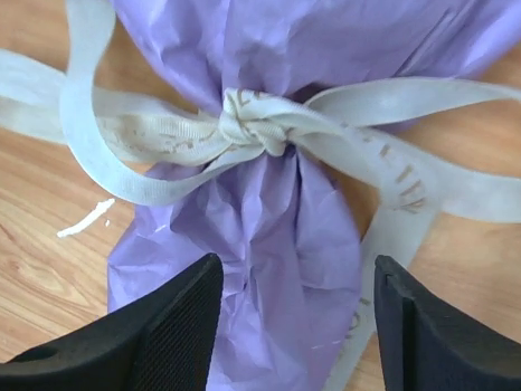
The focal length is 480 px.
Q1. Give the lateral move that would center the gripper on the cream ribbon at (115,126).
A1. left: 2.8 inches

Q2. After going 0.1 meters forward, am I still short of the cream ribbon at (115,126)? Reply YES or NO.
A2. NO

